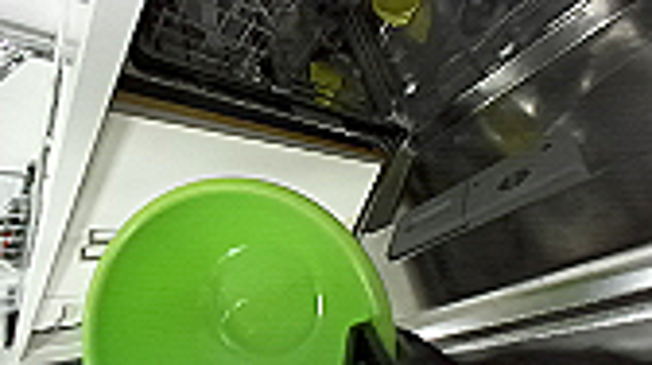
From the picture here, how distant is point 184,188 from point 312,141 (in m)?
0.39

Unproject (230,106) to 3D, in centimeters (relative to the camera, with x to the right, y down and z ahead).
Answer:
(-12.6, -10.2, 47.0)

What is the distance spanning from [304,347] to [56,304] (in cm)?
86.9

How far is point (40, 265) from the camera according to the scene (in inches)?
23.05

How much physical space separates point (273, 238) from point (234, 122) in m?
0.32

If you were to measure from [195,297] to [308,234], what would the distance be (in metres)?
0.07

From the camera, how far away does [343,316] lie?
0.516ft

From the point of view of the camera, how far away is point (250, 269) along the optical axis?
0.607ft

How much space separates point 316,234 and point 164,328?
0.09 meters

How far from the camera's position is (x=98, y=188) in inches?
19.84

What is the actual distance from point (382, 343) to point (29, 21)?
901 mm

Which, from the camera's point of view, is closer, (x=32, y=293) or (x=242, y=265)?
(x=242, y=265)

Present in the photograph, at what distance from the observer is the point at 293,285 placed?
0.18 meters

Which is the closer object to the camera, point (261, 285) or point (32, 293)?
point (261, 285)

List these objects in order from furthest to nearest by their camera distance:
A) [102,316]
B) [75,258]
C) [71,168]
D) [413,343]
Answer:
[75,258]
[71,168]
[102,316]
[413,343]

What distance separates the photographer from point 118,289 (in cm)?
16.8

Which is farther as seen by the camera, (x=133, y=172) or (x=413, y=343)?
(x=133, y=172)

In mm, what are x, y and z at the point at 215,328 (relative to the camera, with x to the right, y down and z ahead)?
(-58, 77, 184)

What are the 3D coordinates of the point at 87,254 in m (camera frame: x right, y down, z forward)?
(-0.431, 0.131, 0.634)

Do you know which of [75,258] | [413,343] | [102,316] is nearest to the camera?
[413,343]

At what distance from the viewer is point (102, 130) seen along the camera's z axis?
1.378 feet

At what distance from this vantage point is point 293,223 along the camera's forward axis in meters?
0.17

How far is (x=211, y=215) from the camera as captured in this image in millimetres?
170
